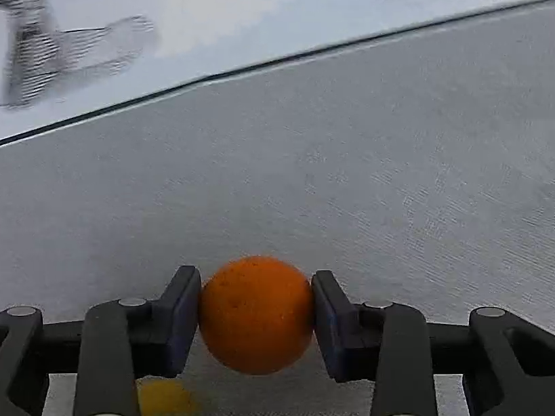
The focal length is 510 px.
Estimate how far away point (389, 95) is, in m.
0.24
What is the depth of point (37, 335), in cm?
8.4
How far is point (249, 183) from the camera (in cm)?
23.7
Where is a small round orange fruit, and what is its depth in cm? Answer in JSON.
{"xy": [255, 311], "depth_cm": 12.4}
